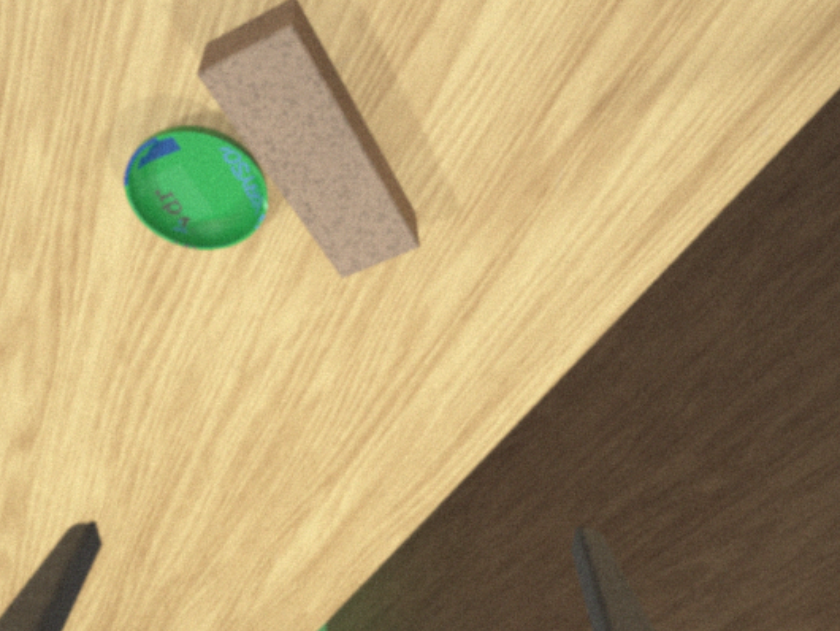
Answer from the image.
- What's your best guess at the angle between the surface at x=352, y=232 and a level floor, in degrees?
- 0 deg.
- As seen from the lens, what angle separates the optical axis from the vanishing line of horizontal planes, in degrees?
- 46 deg.
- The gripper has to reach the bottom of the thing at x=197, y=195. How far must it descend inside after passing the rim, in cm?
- 1.1 centimeters.
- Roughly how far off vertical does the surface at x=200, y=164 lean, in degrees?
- 90 deg.
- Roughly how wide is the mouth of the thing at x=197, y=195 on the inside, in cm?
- 4.7 centimeters.
